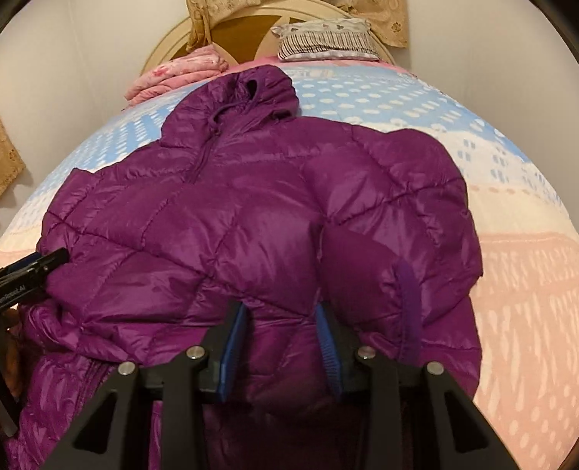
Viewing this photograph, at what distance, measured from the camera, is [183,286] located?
0.119 metres

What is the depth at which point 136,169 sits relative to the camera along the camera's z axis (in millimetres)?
256

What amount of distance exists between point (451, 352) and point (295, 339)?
84 mm

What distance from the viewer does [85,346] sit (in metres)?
0.094

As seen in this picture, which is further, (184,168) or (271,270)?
(184,168)

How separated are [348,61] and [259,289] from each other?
1.249 meters

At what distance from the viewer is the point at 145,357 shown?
0.095m

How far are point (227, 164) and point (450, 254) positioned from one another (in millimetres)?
222

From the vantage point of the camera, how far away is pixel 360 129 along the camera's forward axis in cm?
25.6

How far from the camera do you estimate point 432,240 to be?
13.2 centimetres

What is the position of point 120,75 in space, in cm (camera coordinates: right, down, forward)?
(-136.3, -137.0, 125.3)

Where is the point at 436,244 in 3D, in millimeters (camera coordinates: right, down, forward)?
(93, 4, 130)

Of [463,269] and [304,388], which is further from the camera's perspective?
[463,269]

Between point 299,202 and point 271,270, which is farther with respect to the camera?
point 299,202

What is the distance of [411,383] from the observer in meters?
0.061

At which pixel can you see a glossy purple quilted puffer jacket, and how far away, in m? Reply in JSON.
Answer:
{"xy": [224, 225], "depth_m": 0.142}

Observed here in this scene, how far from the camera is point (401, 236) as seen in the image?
136mm

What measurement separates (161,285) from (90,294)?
59 mm
